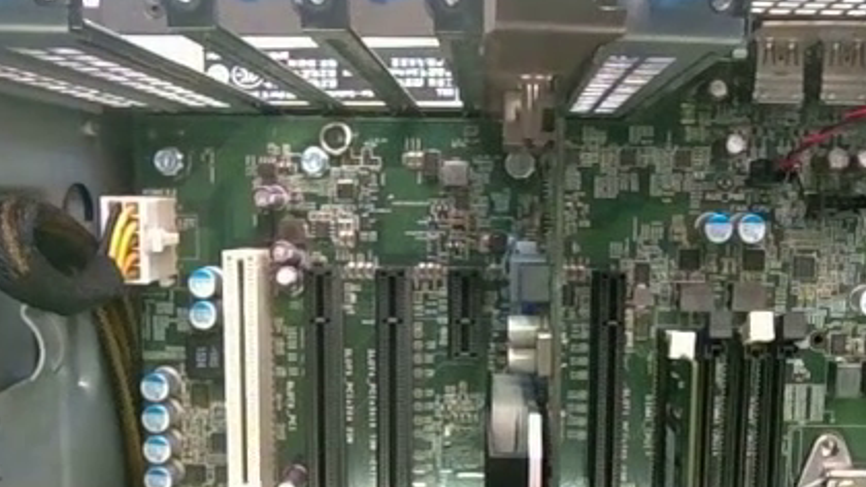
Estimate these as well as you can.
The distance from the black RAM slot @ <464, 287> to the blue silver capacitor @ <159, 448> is 99 millimeters.
